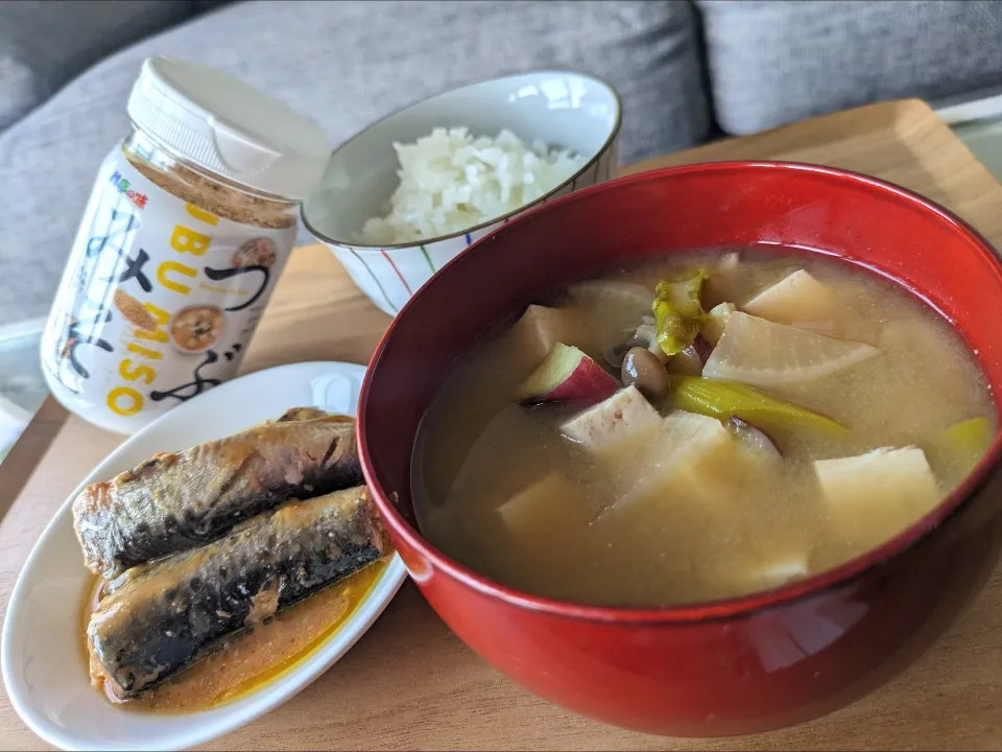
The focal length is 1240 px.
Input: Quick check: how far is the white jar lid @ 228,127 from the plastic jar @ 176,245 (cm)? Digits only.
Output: 3.8
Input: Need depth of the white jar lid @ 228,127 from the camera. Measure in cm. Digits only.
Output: 34.3
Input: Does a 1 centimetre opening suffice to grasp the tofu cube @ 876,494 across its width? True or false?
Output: False
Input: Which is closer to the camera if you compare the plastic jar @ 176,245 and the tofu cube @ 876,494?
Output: tofu cube
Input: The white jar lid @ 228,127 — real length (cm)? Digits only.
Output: 5.9
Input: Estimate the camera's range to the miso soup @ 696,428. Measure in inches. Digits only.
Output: 10.4
